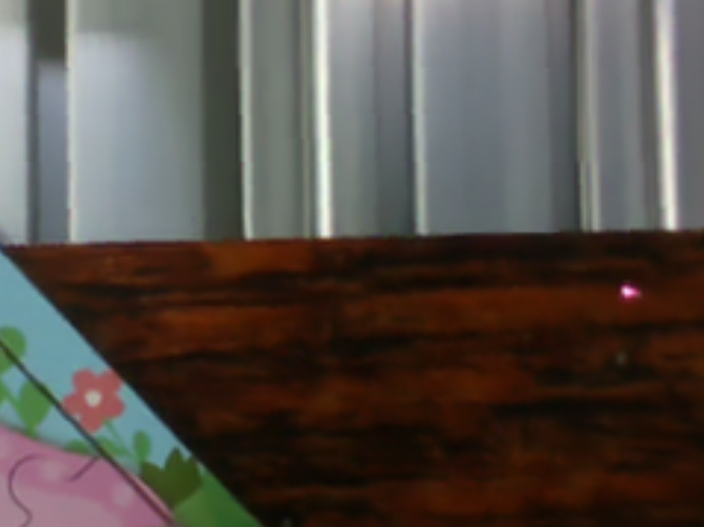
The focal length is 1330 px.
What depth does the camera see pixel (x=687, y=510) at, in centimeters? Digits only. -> 31.1
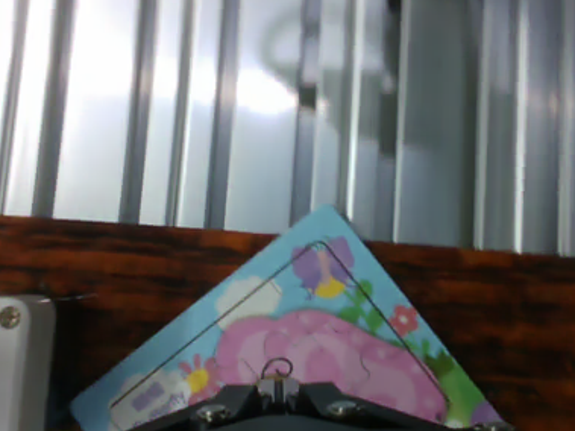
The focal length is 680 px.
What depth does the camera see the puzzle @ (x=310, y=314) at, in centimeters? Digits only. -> 31.0
